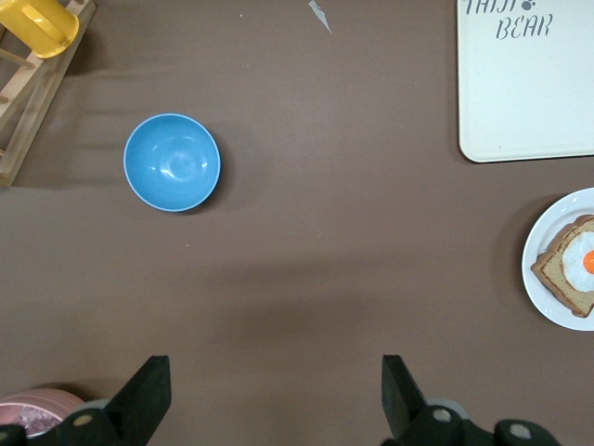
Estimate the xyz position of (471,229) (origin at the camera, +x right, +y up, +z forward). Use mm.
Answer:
(270, -3, 561)

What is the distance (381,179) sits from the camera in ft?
1.808

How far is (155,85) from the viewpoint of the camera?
53.2 cm

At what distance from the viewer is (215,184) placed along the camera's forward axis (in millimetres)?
509

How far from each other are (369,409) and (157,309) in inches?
15.09

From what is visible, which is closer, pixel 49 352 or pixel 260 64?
pixel 260 64

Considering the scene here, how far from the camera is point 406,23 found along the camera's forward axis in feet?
1.723

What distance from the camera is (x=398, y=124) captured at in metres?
0.542

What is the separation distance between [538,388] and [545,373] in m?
0.027

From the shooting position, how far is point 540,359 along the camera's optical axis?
58.6 centimetres

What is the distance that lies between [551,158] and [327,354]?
466mm

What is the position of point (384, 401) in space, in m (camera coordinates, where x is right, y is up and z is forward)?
(0.034, -0.070, 0.143)

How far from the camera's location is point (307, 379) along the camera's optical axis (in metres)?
0.585

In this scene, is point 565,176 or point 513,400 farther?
point 513,400

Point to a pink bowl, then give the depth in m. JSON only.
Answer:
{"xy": [32, 409], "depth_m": 0.532}

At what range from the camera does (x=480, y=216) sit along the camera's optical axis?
0.559 meters

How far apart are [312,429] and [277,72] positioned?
0.573m
